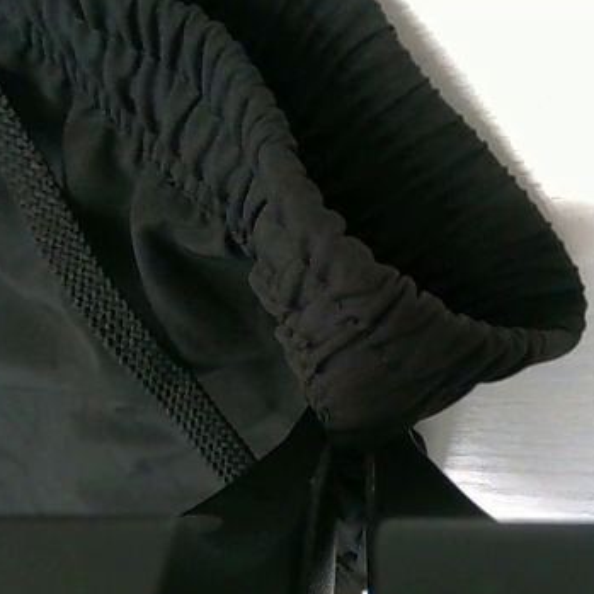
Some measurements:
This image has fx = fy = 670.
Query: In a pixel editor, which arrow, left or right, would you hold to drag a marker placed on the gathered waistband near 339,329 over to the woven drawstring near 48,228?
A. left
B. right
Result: A
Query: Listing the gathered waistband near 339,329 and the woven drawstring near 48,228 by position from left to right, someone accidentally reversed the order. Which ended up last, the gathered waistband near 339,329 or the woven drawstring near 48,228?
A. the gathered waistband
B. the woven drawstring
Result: B
